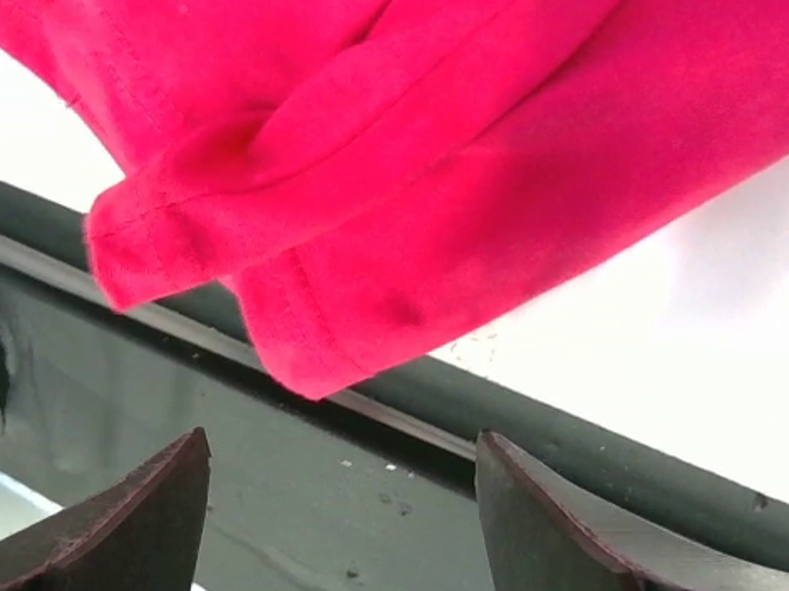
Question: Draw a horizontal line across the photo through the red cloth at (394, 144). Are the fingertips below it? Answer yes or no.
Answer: Yes.

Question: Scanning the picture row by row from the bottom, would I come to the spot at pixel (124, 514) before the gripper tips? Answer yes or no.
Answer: Yes.

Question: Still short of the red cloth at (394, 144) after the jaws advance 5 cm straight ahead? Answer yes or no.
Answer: No.

